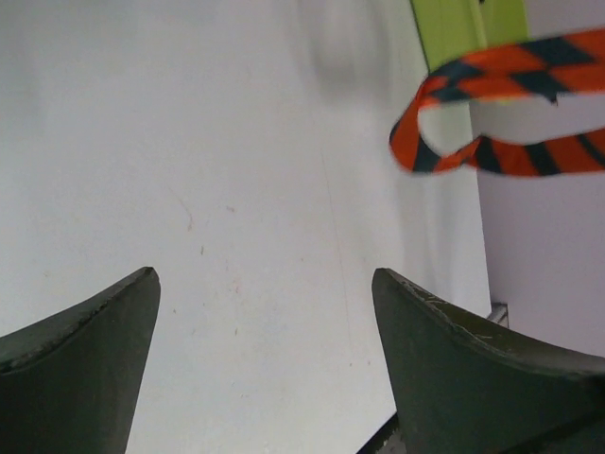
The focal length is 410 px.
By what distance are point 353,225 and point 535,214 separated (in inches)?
19.47

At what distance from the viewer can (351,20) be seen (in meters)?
0.420

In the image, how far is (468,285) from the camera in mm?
645

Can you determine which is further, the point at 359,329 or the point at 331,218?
the point at 359,329

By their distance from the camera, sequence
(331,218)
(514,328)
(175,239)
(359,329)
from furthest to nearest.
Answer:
(514,328) > (359,329) > (331,218) > (175,239)

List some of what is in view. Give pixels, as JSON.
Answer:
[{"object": "hanging tie", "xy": [517, 150]}]

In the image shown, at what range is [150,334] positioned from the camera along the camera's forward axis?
0.447 feet

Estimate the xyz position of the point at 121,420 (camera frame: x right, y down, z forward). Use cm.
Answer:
(-5.1, 5.4, 10.9)

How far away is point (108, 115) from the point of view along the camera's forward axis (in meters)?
0.214

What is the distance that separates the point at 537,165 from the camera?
0.370 meters

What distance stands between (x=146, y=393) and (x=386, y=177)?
0.333 m

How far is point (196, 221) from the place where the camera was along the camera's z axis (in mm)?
256

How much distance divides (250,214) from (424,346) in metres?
0.207

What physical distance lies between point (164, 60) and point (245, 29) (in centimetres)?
8.2

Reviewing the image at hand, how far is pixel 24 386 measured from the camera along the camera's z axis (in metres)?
0.064

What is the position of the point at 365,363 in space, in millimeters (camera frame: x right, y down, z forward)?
(60, 133, 403)

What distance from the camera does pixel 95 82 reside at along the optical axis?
0.209 meters

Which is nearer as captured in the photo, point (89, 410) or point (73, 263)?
point (89, 410)
